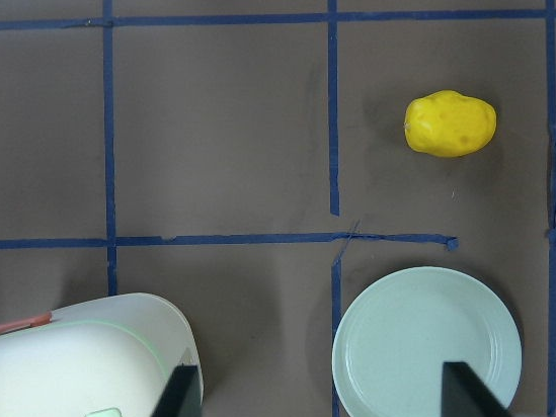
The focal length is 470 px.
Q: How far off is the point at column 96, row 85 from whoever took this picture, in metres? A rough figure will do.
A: ~0.51 metres
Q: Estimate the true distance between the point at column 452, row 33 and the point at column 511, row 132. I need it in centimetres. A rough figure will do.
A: ~12 centimetres
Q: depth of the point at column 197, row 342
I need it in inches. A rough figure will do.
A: ~20 inches
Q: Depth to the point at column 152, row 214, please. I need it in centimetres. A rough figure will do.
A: ~52 centimetres
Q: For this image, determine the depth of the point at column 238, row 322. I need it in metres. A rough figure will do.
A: ~0.52 metres
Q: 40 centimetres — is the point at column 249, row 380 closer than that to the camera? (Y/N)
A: N
